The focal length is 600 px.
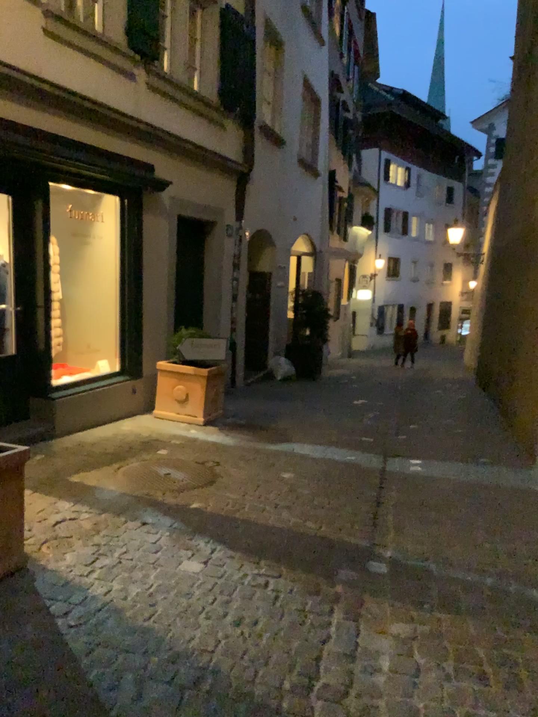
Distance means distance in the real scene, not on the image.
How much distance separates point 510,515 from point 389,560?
3.72ft

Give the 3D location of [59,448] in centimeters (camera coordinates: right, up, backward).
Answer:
(-159, -74, -455)

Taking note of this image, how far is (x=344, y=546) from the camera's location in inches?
125

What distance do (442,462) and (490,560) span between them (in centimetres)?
182

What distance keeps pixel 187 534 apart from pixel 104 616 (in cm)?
87

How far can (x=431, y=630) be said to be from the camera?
2416mm

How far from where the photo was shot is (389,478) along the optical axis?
4.41 meters

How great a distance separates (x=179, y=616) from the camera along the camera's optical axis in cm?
240

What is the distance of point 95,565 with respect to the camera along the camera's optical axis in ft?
8.99

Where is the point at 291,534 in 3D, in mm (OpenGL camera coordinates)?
(129, -1012, -3285)

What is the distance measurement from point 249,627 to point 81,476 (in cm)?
199

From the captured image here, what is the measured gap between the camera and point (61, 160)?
15.2 feet

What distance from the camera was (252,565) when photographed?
290 centimetres

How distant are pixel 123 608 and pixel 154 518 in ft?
3.15

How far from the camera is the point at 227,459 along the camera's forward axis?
15.2ft

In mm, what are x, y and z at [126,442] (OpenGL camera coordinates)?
(-1146, -743, -4840)

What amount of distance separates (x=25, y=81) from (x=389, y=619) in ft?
13.8

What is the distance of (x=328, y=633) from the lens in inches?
93.3
